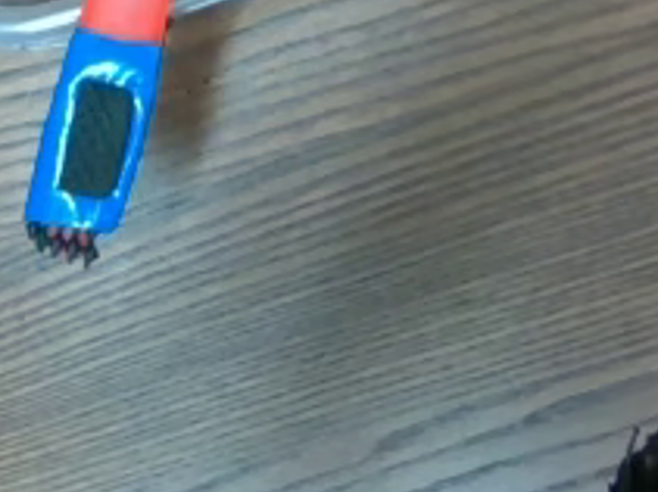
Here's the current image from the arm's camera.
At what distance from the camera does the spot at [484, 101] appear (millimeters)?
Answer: 313
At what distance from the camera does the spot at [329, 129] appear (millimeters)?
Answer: 313
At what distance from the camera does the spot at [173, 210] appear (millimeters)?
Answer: 317
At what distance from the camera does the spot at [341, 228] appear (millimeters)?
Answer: 320
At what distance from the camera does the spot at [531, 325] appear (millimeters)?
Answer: 329
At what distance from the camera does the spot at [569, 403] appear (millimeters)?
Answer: 335
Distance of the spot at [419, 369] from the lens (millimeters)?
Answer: 331
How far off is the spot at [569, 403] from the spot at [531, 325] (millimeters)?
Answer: 27
